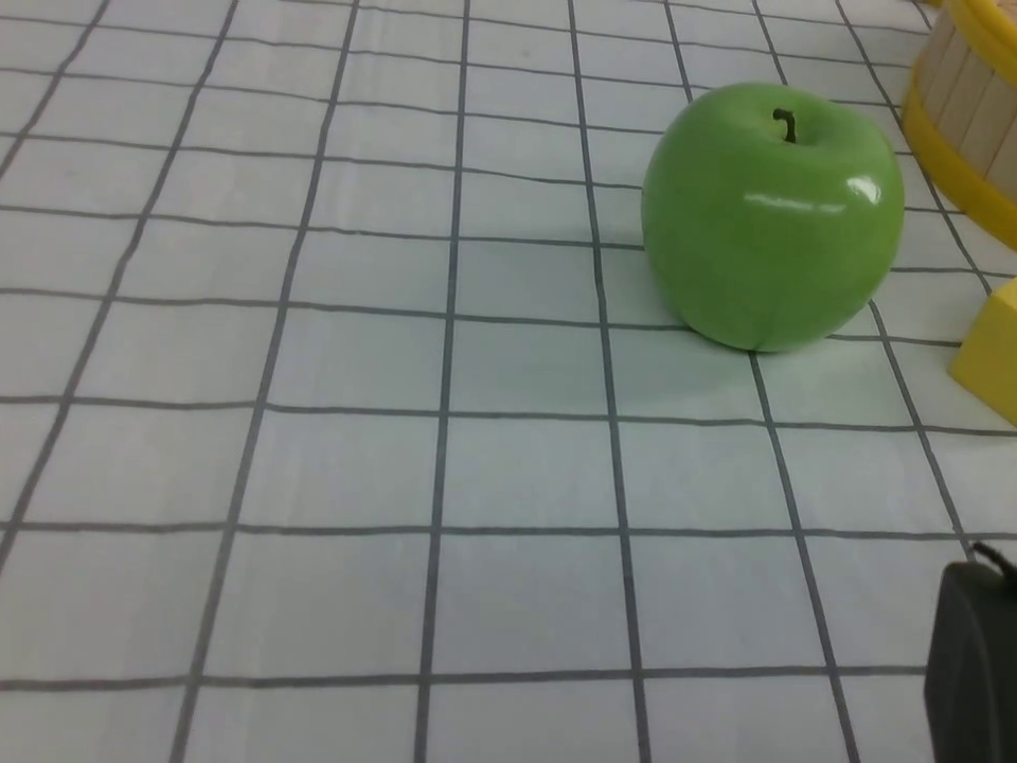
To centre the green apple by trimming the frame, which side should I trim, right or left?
Left.
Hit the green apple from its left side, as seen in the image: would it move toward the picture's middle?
No.
